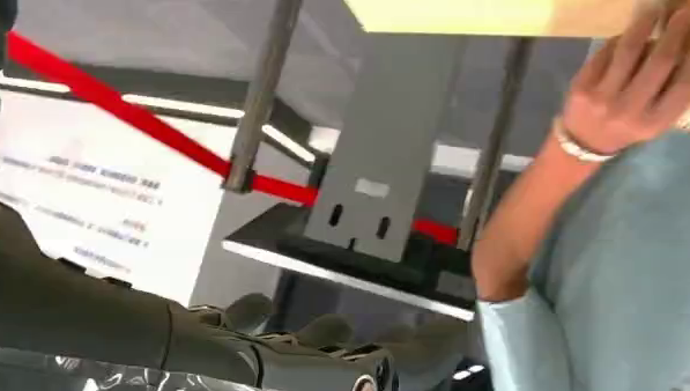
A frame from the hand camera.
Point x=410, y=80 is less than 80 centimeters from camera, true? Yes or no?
no

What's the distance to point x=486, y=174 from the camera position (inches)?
53.3

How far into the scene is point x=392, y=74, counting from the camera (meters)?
1.089

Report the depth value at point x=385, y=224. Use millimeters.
1002

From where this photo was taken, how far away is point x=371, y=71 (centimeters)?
109.6

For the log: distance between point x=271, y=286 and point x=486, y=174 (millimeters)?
2444

